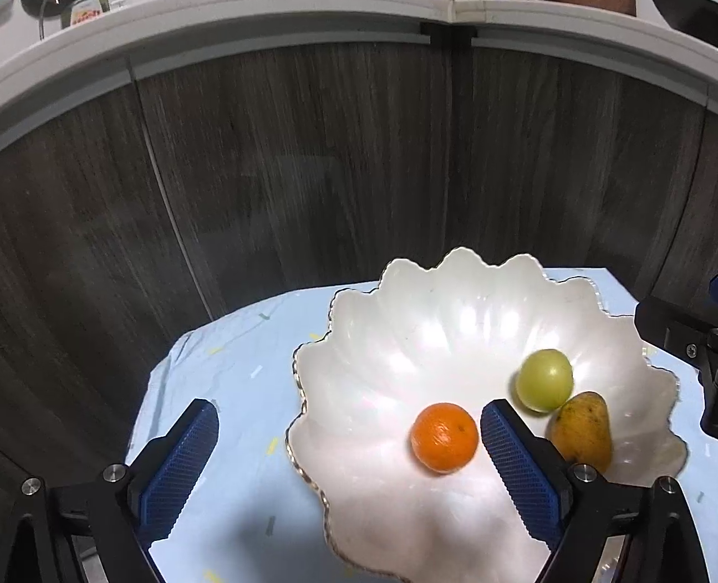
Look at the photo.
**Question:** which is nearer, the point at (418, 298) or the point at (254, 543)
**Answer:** The point at (254, 543).

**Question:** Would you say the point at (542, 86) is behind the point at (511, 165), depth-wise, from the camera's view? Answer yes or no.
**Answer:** No.

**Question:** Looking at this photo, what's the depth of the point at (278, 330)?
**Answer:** 32.7 centimeters.

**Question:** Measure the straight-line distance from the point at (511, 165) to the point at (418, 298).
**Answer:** 31.2 centimeters.

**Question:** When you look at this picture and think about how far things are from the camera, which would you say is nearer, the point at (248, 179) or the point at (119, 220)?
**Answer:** The point at (119, 220).

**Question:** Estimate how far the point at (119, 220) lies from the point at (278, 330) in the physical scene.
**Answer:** 19.8 centimeters.

